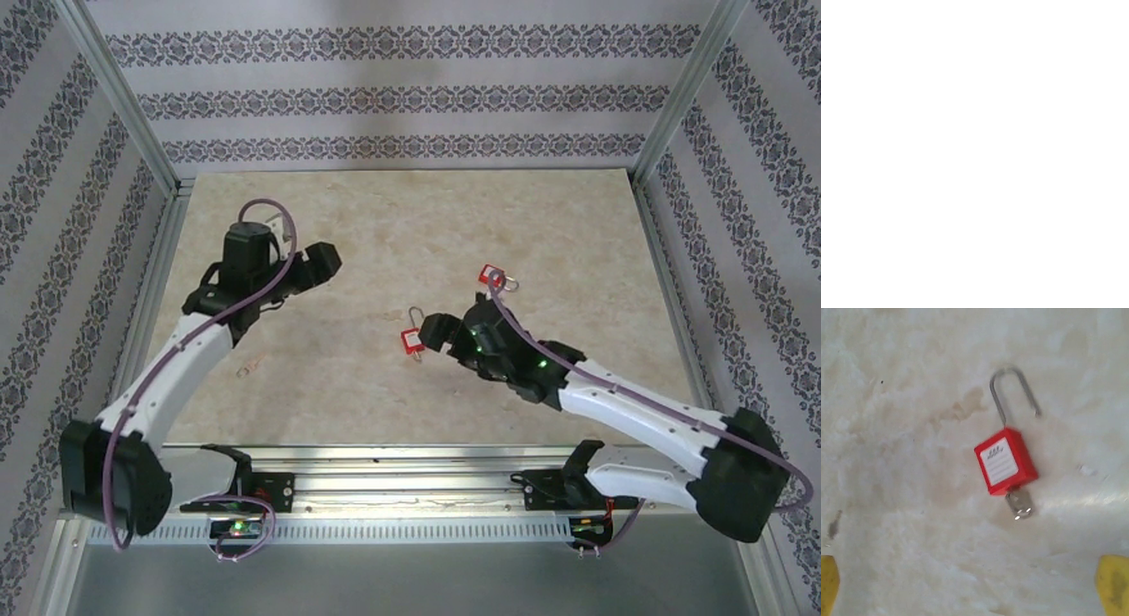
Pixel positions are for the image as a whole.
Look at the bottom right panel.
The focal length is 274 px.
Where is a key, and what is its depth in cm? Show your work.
Position in the image: (1021, 502)
Opposite edges: (1013, 489), (1027, 517)
Size in pixels = √((1027 − 1013)² + (517 − 489)²) = 31 px
True size ≈ 2.6 cm
Distance from the camera = focal length × true size ÷ size in pixels = 274 × 2.6 ÷ 31 = 23.0 cm
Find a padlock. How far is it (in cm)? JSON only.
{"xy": [1006, 462], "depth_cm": 21.5}
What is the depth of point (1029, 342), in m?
0.232
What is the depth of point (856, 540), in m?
0.389
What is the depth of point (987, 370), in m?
0.258
